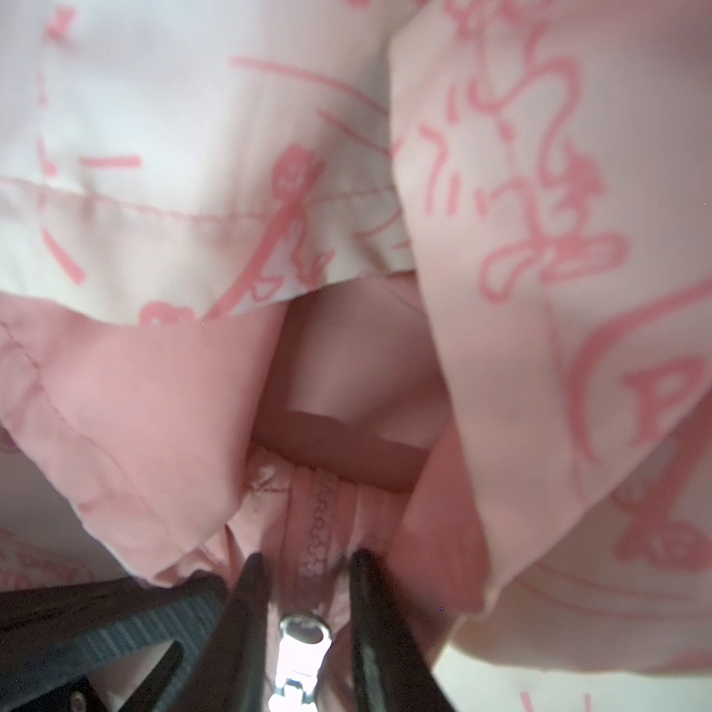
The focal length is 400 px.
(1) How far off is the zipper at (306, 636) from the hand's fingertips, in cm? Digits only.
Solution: 1.3
